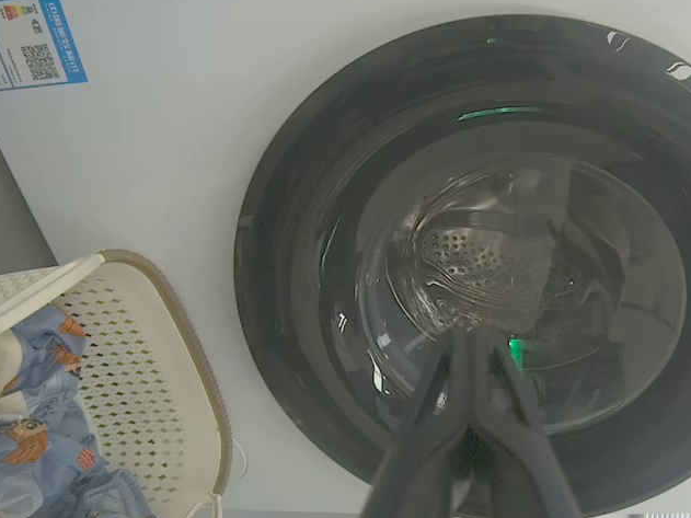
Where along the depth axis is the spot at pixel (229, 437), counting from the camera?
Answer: 60.8cm
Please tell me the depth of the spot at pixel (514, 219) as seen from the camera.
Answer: 46.4cm
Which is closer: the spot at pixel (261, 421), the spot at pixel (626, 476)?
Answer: the spot at pixel (626, 476)
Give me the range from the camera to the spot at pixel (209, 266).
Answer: 52.7cm
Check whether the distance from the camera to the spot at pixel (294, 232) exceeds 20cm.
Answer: yes
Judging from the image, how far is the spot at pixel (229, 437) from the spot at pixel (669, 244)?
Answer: 47.2cm
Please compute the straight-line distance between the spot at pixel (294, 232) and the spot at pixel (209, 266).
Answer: 11.1cm
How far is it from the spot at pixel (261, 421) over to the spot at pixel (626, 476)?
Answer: 37.6cm
